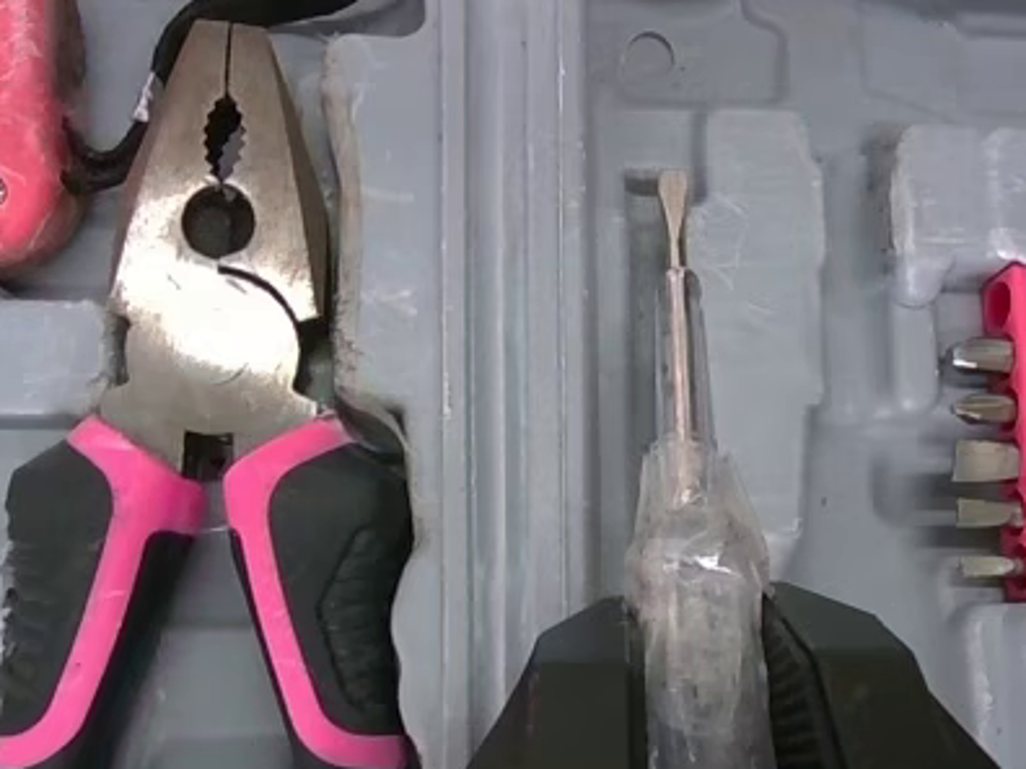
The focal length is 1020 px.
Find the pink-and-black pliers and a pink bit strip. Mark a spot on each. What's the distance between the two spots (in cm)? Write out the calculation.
Pink-and-black pliers: pixel (224, 255), depth ≈ 12.6 cm
Pink bit strip: pixel (154, 501), depth ≈ 11.6 cm
Offset in the image plane ≈ 3.1 cm
Depth offset = 12.6 - 11.6 = 1.0 cm
Straight-line distance = √(offset in the image plane² + depth offset²) = √(3.1² + 1.0²) = 3.3 cm
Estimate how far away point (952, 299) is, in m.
0.138
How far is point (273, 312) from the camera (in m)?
0.122
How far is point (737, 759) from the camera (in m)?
0.088
